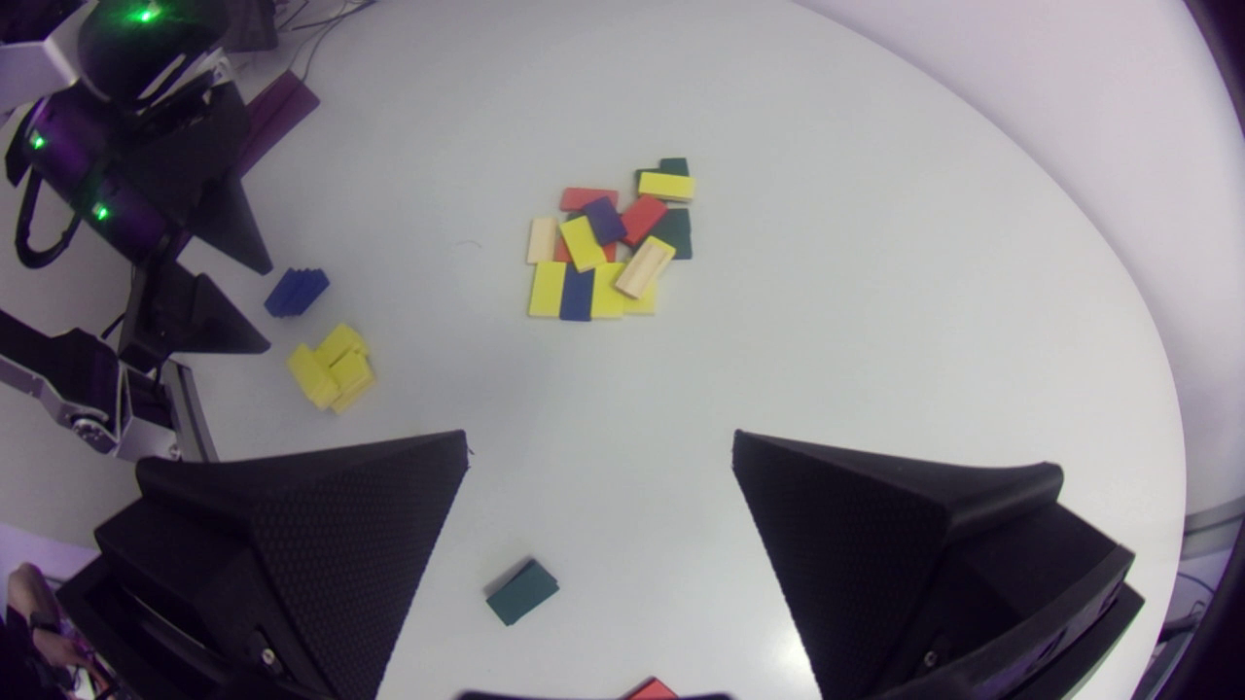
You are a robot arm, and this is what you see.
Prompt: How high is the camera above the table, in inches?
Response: 10.7 inches.

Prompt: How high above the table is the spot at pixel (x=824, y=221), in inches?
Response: 0.0 inches.

